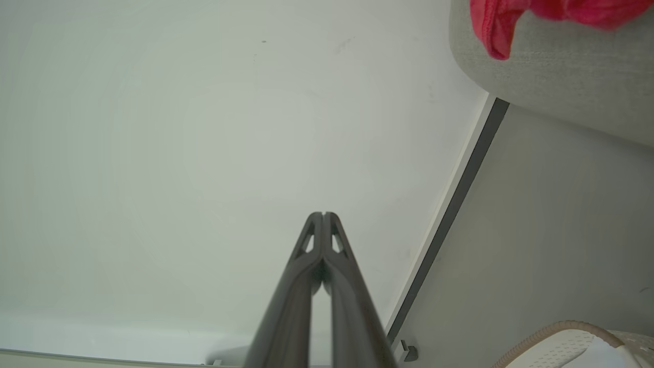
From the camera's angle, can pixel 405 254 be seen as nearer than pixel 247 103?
No

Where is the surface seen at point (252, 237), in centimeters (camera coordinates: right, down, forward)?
(-21.9, 9.9, 73.8)

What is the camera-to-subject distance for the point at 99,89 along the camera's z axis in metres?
0.520

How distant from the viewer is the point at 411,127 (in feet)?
1.966

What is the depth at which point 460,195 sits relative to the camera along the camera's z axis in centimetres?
69.6

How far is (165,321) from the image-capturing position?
912mm

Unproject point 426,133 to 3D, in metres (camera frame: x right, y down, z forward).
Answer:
(0.244, -0.173, 0.609)

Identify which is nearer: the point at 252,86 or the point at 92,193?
the point at 252,86

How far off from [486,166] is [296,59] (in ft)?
1.782

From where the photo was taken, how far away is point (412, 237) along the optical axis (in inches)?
30.20

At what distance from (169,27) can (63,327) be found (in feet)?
3.841

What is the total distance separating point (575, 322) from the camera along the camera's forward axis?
11.56 inches

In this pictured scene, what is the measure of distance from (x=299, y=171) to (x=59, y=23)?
0.565m

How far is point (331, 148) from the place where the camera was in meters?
0.615

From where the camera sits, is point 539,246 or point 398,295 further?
point 398,295

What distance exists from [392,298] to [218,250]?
24.25 inches

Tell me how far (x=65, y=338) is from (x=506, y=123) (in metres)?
1.690

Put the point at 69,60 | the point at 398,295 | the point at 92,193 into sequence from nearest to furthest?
the point at 69,60
the point at 92,193
the point at 398,295

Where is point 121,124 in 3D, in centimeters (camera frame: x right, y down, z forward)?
(-47.0, -18.2, 56.2)

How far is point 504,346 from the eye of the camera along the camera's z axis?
1.783ft

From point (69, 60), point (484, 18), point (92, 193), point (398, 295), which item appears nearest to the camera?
point (484, 18)

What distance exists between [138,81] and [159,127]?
9.9 centimetres

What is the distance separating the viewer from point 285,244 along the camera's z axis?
754 mm
